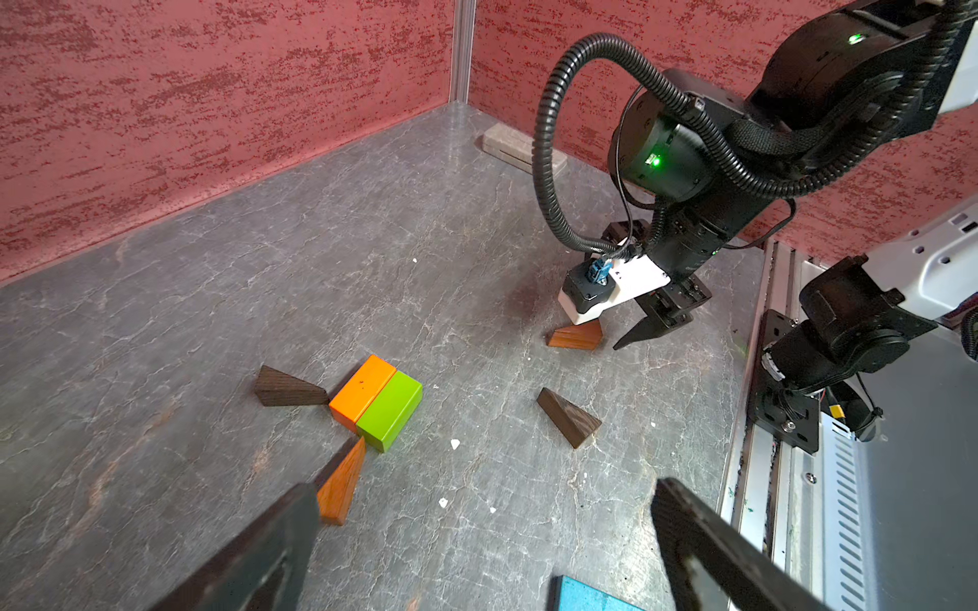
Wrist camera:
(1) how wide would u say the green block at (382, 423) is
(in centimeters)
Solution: 3.4 cm.
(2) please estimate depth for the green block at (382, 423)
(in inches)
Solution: 12.0 in.
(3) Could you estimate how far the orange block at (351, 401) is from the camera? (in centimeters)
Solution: 31.1 cm.
